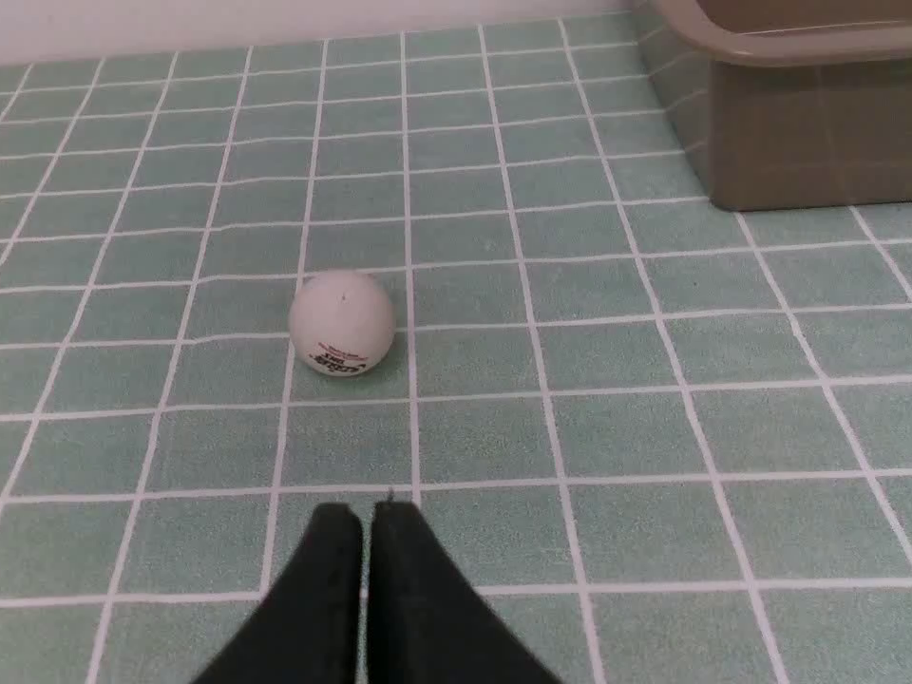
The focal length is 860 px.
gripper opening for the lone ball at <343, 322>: 4 centimetres.
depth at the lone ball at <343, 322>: 31 centimetres.
